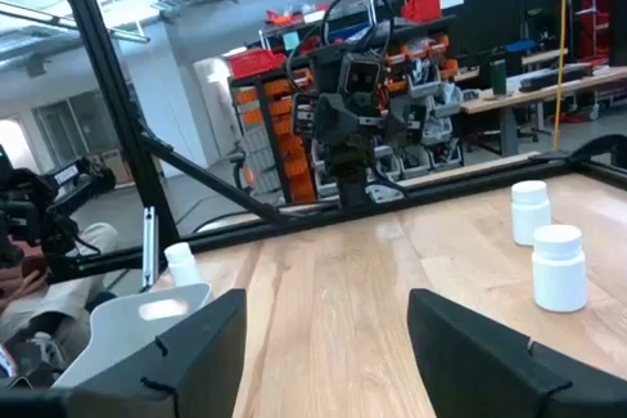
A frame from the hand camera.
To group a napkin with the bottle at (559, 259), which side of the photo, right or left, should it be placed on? right
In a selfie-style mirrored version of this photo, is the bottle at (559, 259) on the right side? no
